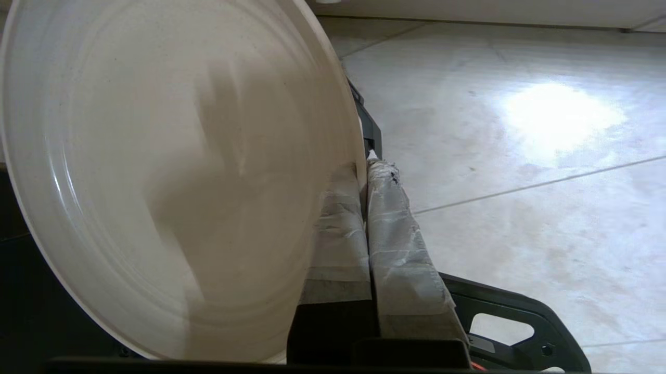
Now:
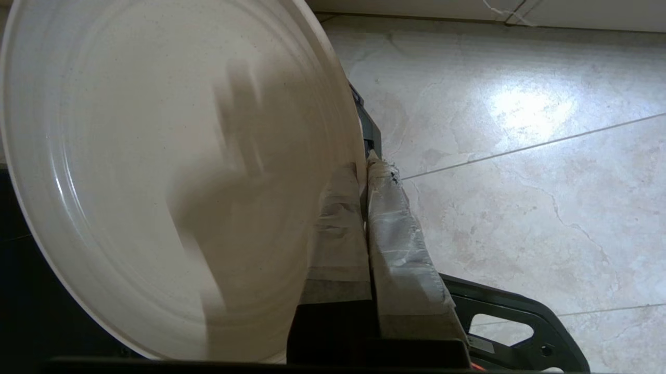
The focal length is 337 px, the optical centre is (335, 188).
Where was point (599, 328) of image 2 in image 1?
out of view
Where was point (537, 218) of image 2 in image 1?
[645, 237]
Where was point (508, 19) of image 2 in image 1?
[633, 27]
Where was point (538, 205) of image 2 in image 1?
[647, 223]
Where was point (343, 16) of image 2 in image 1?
[436, 23]
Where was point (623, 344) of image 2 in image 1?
out of view
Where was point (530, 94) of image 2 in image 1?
[645, 106]
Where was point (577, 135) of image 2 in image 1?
out of view
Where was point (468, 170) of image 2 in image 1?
[569, 185]
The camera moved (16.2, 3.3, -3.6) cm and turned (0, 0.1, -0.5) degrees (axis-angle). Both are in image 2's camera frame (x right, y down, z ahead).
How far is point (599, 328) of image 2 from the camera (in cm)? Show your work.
In image 1: out of view, so can't triangulate
Depth by eye ~ 61.9 cm
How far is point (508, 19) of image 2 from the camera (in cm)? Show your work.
In image 1: (633, 27)
Lens distortion: small
Without the rotation = (633, 27) rotated by (0, -0.1, 0.5) degrees = (633, 30)
Parallax in x = 633 - 508 = 125 px
Pixels from centre = 633 - 335 = 298 px
Depth = (focal length * move right - pixels from centre * move ahead) / parallax = (337 * 16.2 - 298 * (-3.6)) / 125 = (5459.4 - (-1072.8)) / 125 = 6532.2 / 125 = 52.3 cm
